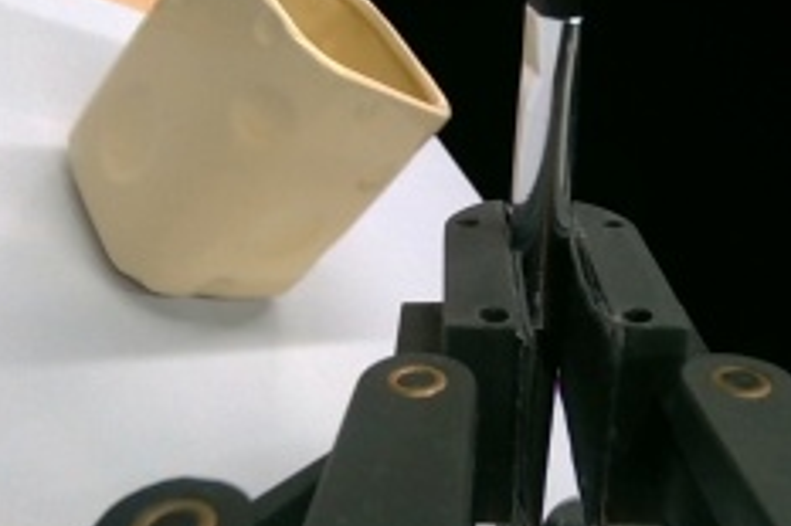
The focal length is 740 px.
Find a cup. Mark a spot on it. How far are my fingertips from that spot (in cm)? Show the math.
Where the fingertips would meet: pixel (522, 273), depth ≈ 11.4 cm
Cup: pixel (246, 106), depth ≈ 21.5 cm
Forward = object depth − fingertip depth = 21.5 − 11.4 = 10.1 cm
Right of the fingertips ≈ -7.2 cm
Down from the fingertips ≈ -4.2 cm
Total distance = √(forward² + right² + down²) = √(10.1² + (-7.2)² + (-4.2)²) = 13.1 cm
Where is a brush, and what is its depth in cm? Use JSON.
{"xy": [548, 35], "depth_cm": 8.9}
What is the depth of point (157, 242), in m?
0.237
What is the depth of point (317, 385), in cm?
28.4
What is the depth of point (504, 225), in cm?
10.8
